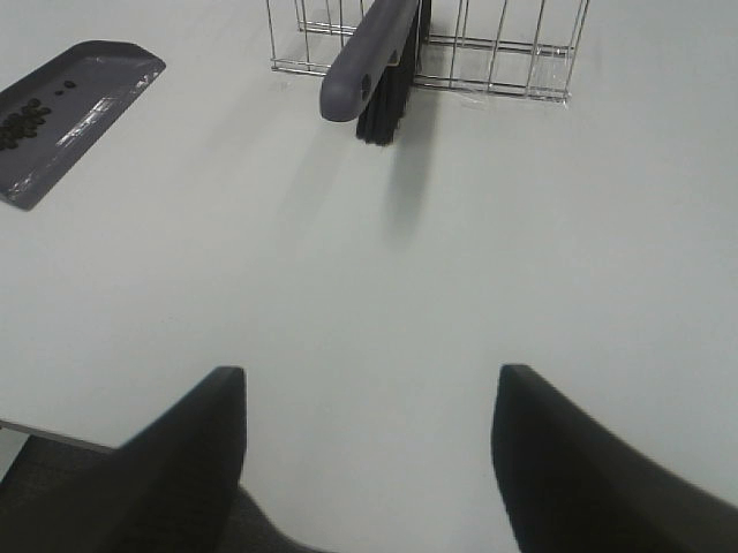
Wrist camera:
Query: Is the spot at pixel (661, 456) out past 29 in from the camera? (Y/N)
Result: N.
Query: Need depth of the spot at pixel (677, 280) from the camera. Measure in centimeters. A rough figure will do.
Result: 43
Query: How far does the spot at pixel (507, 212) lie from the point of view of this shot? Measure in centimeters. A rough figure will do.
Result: 47
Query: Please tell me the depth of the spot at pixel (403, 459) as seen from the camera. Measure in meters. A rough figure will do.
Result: 0.35
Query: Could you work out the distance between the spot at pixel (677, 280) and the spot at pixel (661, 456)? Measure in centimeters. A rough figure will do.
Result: 14
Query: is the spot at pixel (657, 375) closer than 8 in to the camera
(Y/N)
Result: N.
